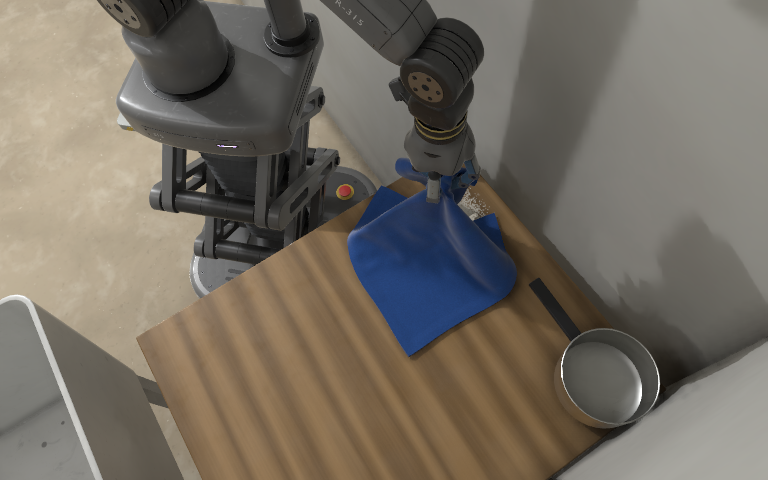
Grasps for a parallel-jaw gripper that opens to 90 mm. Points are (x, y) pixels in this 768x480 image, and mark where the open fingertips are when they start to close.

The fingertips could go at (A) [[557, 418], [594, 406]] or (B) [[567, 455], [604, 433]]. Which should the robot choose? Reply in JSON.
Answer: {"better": "A", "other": "finger_hits_object"}

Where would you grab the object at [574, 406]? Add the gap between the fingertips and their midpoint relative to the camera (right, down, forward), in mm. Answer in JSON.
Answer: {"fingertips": [[560, 419], [580, 395]], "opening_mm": 43, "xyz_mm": [246, 221, 763]}

